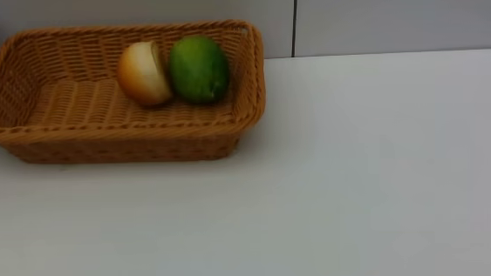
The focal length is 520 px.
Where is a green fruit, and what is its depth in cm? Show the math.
Location: (199, 65)
Edge pixels: (199, 36), (199, 103)
Apparent size = 103 − 36 = 67 px
True size ≈ 6.8 cm
Distance = focal length × true size / apparent size = 520 × 6.8 / 67 = 52.8 cm
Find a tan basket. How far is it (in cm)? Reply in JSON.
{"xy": [50, 102], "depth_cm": 58.5}
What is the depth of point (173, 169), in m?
0.509
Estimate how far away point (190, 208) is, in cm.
47.1
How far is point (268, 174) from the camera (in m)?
0.494
